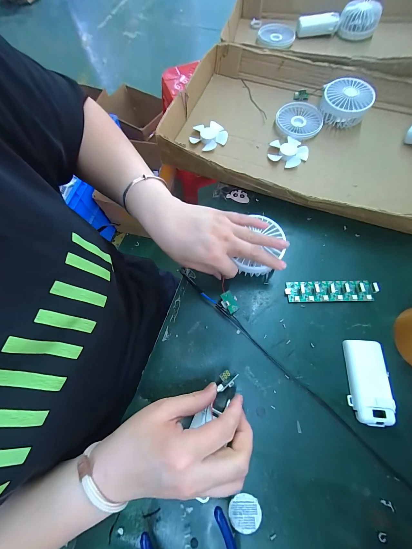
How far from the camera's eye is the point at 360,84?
1.385 feet

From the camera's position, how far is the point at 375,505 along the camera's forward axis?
0.786ft

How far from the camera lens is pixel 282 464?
257 mm

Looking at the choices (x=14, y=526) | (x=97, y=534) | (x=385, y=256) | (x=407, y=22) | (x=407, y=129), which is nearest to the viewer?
(x=14, y=526)

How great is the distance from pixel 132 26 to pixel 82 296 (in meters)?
2.667

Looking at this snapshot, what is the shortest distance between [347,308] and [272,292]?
0.342ft

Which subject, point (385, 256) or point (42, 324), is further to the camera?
point (385, 256)

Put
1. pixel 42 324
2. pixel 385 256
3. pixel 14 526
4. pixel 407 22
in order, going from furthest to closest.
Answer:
pixel 407 22 → pixel 385 256 → pixel 14 526 → pixel 42 324

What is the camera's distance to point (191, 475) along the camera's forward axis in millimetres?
184

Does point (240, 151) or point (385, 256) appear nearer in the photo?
point (385, 256)

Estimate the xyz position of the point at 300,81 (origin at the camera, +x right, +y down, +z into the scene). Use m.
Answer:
(0.198, -0.404, 0.473)

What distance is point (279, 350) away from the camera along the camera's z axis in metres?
0.305

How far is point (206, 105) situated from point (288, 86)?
0.586 feet

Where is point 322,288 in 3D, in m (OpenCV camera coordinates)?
(0.168, 0.020, 0.327)

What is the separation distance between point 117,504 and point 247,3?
0.945 meters

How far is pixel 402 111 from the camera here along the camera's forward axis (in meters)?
0.432

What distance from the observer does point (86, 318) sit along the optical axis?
0.688ft

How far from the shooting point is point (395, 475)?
24.9 cm

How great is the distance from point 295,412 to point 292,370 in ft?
0.157

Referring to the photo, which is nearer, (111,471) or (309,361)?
(111,471)

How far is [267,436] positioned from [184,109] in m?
0.551

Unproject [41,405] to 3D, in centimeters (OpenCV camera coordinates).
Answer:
(-13.4, 10.7, 18.4)

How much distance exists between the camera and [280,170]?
16.27 inches
